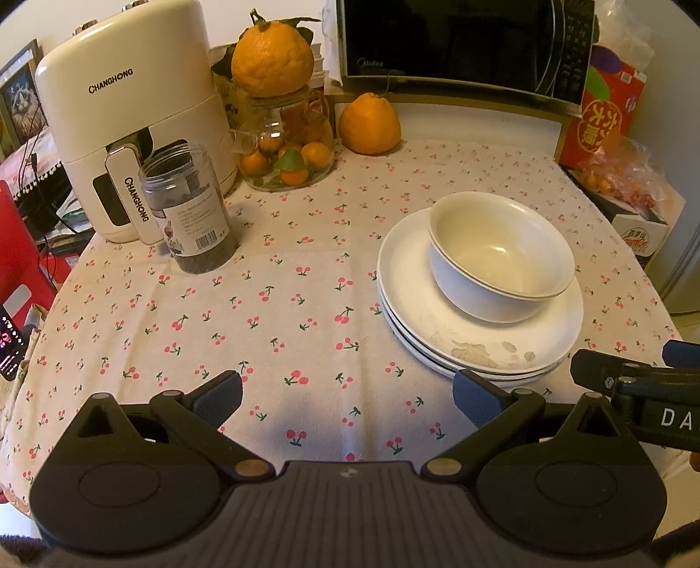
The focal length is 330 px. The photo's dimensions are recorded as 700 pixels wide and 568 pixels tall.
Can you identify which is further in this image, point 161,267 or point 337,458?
point 161,267

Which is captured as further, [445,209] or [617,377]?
[445,209]

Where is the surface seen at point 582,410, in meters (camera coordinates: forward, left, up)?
(0.071, -0.068, -0.032)

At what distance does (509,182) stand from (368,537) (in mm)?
482

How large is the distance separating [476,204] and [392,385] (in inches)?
6.03

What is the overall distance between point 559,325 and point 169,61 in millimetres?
433

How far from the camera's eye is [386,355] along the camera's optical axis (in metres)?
0.23

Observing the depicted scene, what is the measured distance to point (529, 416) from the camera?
0.247 ft

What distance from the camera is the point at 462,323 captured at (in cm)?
22.4

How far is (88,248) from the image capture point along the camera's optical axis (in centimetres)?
35.3

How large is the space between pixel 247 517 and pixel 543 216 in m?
0.44

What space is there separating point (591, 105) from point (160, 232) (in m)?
0.88

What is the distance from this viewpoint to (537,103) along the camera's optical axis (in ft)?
1.53

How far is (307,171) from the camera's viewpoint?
383 mm

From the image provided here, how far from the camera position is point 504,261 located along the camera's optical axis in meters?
0.24

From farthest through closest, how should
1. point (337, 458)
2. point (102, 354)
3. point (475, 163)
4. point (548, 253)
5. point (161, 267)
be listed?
point (475, 163)
point (161, 267)
point (102, 354)
point (548, 253)
point (337, 458)

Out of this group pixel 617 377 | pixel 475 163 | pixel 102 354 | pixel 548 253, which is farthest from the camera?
pixel 475 163

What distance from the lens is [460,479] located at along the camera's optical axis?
2.18 inches

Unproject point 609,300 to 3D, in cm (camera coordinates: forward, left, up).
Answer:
(26.0, -27.7, -0.4)

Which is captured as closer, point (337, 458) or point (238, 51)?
point (337, 458)

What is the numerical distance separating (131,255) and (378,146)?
36.7cm

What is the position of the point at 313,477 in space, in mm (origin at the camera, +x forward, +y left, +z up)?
(56, 6, -35)

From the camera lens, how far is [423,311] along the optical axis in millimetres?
228
